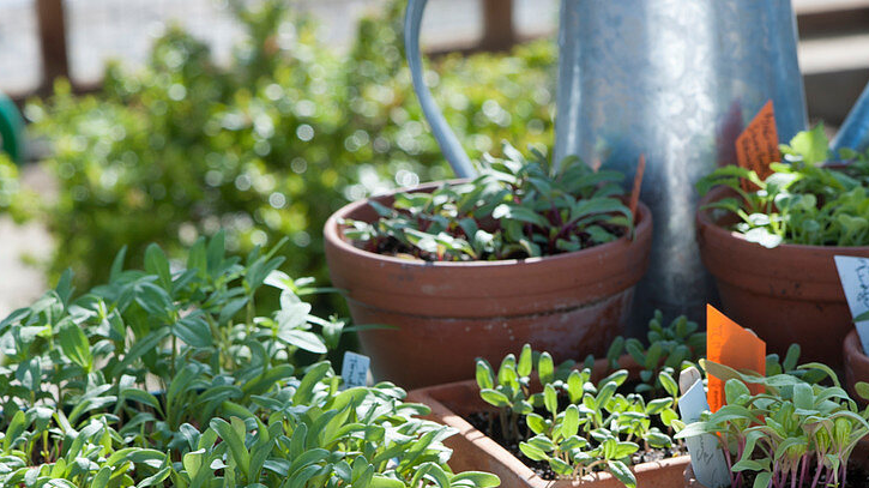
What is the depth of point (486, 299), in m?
2.01
